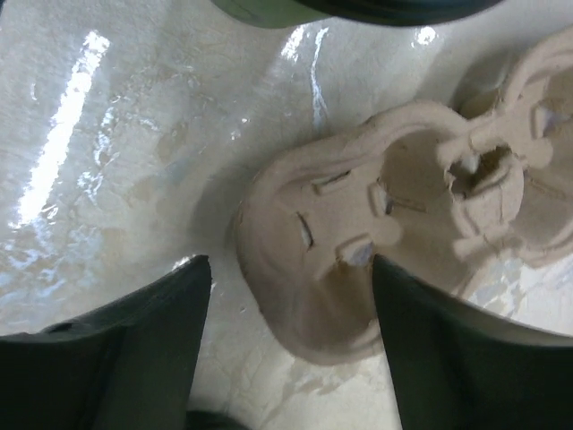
In this picture, how far from the camera is pixel (3, 270)? I need it in cm.
=> 14.5 centimetres
What depth would a depth sensor at the camera report for pixel (413, 321)? I need it in cm.
=> 9.8 centimetres
Range to pixel (273, 133)? I need it in cm.
=> 15.9 centimetres
Distance of pixel (29, 78) from camera < 9 centimetres?
=> nope
What's the as-the-crow-flies distance from pixel (425, 333) to pixel (119, 33)? I need it in cm.
=> 14.6 centimetres
Checking: how far is pixel (425, 333) from my camera right now? I need it in cm.
=> 8.9 centimetres
Between pixel (190, 182) and pixel (413, 321), how far is it? I need it in cm.
=> 10.8 centimetres
